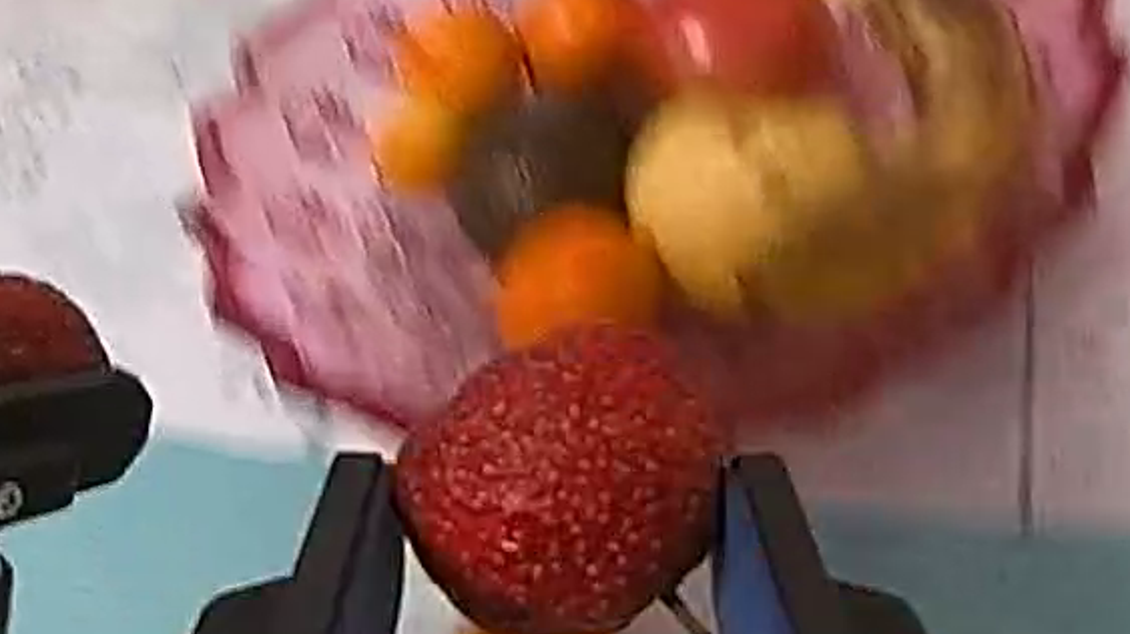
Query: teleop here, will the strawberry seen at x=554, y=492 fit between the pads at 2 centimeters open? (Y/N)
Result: N
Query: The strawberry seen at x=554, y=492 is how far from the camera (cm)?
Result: The camera is 10.9 centimeters from the strawberry seen at x=554, y=492.
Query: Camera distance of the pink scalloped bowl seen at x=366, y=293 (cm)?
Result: Close to 36.2 centimeters.
